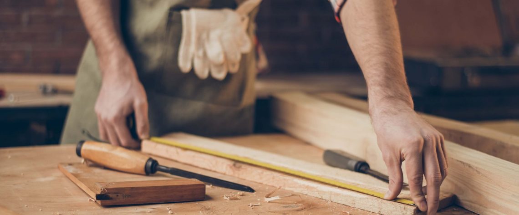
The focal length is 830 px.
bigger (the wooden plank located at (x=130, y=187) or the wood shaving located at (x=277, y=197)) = wooden plank
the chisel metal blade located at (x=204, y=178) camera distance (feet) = 4
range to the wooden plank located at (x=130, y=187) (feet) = 4
